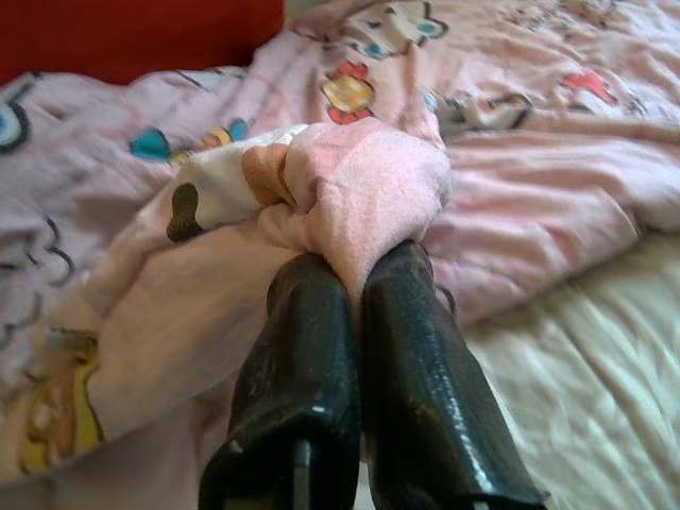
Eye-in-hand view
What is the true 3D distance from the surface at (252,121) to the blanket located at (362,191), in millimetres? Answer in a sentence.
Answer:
The vector from the surface at (252,121) to the blanket located at (362,191) has a length of 419 mm.
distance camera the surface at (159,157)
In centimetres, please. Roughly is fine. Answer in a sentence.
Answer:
The camera is separated from the surface at (159,157) by 39 cm.
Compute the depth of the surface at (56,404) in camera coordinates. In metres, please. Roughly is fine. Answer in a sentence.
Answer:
The surface at (56,404) appears at a camera distance of 0.19 m.
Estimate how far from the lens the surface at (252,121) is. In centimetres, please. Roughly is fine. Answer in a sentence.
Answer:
In this image, the depth of the surface at (252,121) is roughly 47 cm.
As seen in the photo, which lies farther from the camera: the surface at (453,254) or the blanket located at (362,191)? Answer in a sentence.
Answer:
Of the surface at (453,254) and the blanket located at (362,191), the one sitting further away is the surface at (453,254).
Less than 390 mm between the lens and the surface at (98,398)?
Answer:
yes
